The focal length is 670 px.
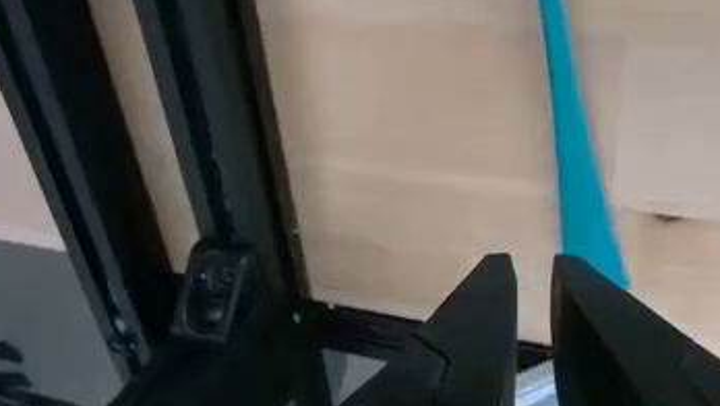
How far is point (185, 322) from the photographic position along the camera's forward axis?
203mm

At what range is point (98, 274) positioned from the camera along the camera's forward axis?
235 mm

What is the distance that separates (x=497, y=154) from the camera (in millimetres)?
173

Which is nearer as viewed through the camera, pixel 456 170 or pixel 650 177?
pixel 650 177

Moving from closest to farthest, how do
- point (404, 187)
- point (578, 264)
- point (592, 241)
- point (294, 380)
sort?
point (578, 264) < point (592, 241) < point (404, 187) < point (294, 380)

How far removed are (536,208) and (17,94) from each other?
0.15m

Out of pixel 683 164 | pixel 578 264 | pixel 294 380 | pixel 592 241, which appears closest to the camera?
pixel 578 264

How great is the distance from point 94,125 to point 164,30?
0.177 ft

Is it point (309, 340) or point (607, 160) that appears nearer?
point (607, 160)

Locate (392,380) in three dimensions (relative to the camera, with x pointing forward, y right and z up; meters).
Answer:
(0.067, 0.003, -0.017)

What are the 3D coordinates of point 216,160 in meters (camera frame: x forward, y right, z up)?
(0.188, -0.037, 0.012)

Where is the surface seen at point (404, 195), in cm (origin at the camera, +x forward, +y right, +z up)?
(19.4, 1.3, 0.2)

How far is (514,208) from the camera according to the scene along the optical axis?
180 mm

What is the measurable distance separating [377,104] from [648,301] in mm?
92

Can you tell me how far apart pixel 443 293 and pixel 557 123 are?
73mm

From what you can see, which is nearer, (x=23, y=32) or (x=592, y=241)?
(x=592, y=241)

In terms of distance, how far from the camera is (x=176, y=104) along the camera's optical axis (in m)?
0.18

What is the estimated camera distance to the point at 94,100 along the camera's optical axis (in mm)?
207

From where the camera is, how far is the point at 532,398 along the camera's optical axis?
7.69 inches

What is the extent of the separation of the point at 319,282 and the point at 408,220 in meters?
0.05

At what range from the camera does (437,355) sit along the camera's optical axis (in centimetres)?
7.1

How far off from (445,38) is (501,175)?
40mm

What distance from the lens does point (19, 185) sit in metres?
0.26
